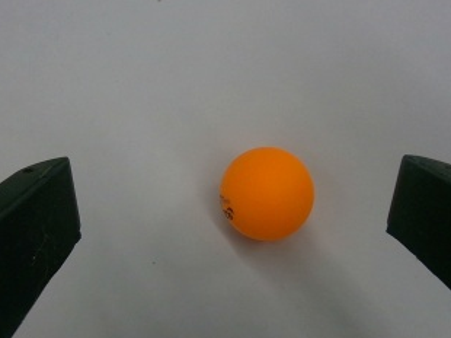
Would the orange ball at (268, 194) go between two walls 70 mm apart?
yes
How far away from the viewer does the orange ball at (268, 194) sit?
12.3 cm
